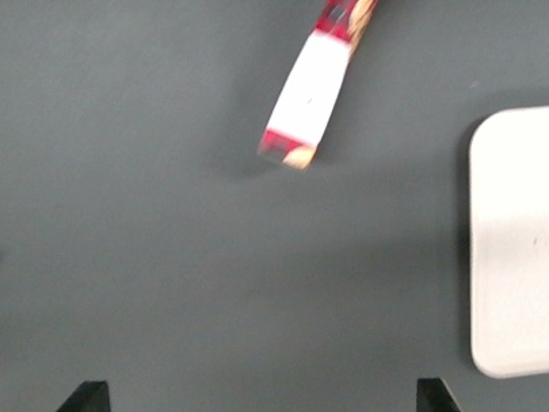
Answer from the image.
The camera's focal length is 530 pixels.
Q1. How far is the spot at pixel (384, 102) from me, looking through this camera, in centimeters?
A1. 43.7cm

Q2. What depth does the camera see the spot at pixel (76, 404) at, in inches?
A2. 5.3in

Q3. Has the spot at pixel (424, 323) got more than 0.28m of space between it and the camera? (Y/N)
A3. Y

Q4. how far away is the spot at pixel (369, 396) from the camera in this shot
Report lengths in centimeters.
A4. 50.8cm

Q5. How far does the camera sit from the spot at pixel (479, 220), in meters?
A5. 0.462m

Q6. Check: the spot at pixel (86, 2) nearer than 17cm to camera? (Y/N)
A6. N

